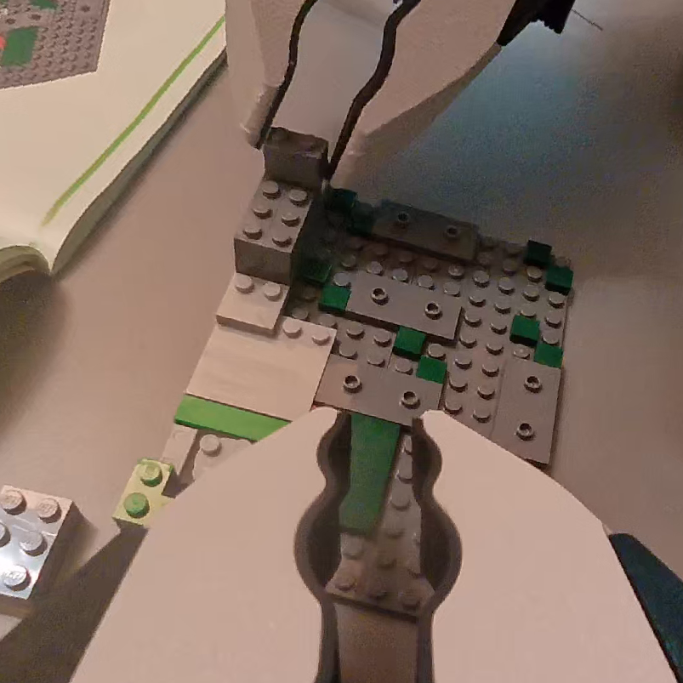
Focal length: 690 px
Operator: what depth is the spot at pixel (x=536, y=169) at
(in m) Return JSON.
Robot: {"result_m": 0.257}
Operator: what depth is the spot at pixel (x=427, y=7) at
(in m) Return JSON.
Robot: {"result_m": 0.183}
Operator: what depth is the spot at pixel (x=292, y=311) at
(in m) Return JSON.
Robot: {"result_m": 0.204}
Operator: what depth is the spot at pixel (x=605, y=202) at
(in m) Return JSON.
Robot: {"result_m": 0.250}
